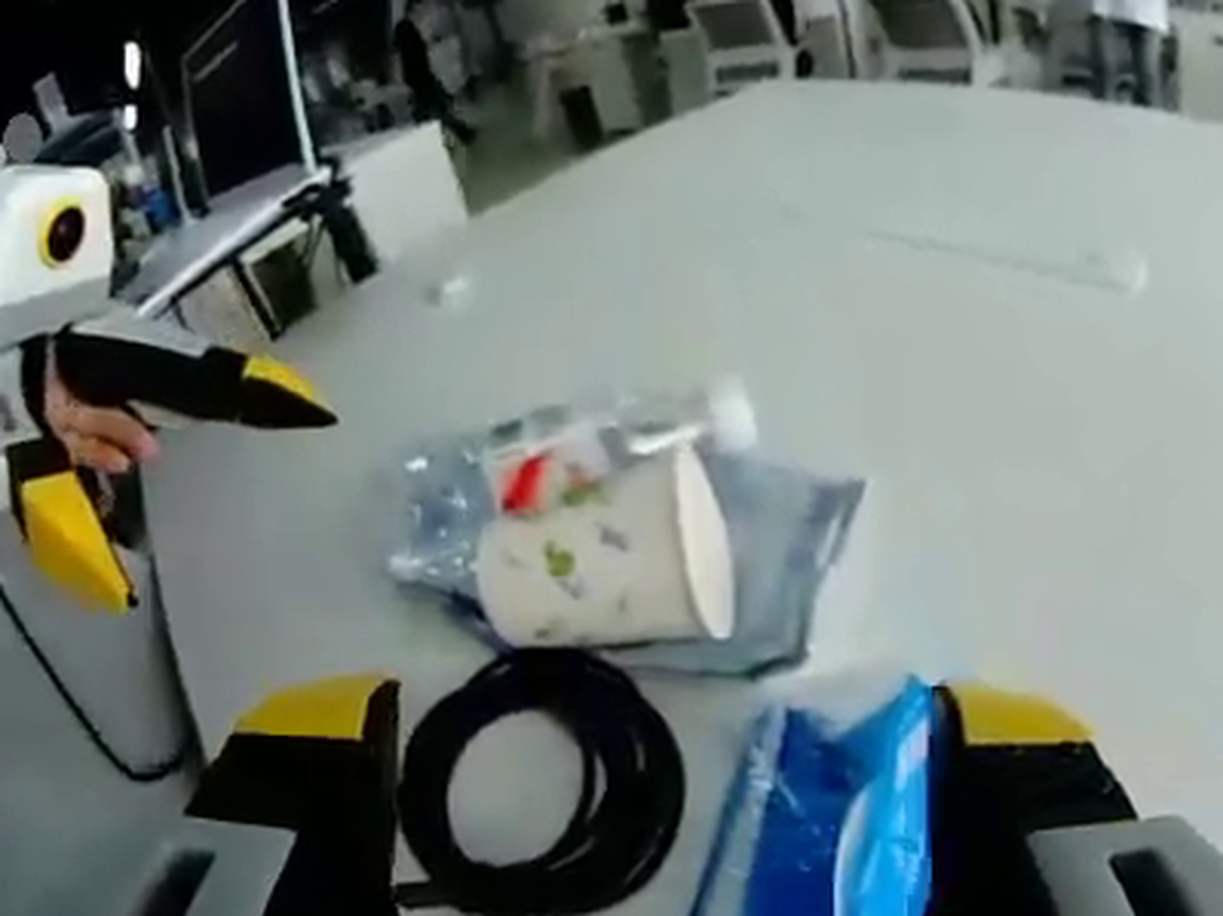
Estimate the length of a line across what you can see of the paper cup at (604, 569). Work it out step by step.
True span ≈ 5.7 cm
Opposite edges: (599, 484), (609, 646)
Span in pixels = sqrt((609 - 599)^2 + (646 - 484)^2) = 162 px
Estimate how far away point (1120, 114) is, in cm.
65.6
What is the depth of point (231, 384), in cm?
23.3
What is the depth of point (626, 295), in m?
0.51
